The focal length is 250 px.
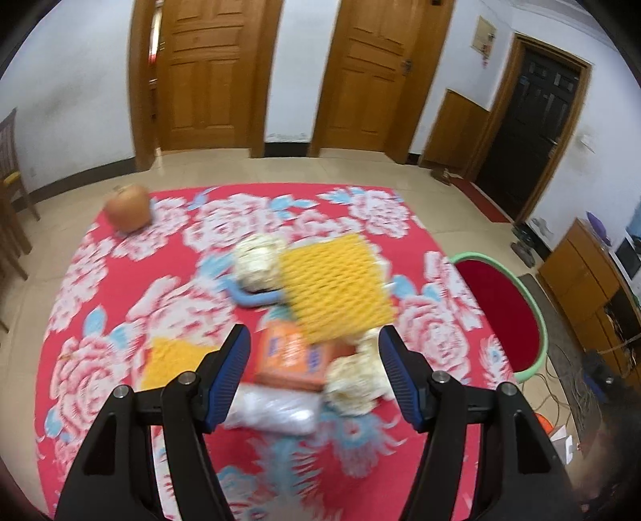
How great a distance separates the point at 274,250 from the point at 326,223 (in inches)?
5.26

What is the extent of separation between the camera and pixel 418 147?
2.06 meters

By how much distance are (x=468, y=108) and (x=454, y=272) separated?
8.041 feet

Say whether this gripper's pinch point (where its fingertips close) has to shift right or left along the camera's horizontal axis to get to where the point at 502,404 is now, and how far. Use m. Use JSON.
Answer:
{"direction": "right", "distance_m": 0.061}

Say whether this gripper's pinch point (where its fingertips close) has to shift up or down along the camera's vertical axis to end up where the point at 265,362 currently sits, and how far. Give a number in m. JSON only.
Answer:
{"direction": "down", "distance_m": 0.030}

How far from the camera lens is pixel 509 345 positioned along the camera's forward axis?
0.36m

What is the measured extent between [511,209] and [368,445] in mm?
2808

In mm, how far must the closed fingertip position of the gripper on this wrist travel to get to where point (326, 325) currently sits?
38

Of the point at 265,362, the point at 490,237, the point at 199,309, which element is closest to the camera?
the point at 265,362

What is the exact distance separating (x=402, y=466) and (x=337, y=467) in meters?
0.06

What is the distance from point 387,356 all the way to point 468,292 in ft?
0.87

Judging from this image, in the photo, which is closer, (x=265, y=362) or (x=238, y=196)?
(x=265, y=362)

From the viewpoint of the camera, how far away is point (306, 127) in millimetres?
1631

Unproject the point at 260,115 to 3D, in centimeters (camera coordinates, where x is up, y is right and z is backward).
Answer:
(103.9, -40.0, -145.2)

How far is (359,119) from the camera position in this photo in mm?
1914

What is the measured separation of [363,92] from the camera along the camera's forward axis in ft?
5.60

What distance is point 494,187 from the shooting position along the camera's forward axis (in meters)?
2.14

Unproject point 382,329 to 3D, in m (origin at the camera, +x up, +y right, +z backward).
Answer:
(-0.031, 0.032, -0.114)

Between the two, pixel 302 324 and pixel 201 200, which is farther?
pixel 201 200

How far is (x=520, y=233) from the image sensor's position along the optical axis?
169.4cm

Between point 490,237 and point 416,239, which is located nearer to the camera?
point 416,239

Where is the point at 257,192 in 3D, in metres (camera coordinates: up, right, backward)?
(0.116, -0.095, -0.372)

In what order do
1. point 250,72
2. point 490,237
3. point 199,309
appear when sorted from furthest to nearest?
1. point 490,237
2. point 250,72
3. point 199,309

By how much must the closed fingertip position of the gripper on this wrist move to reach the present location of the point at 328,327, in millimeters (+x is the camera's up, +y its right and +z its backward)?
(-8, 8, -37)

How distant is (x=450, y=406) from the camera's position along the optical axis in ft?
0.19

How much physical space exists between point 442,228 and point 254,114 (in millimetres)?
1518

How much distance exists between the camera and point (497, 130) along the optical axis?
1.87 meters
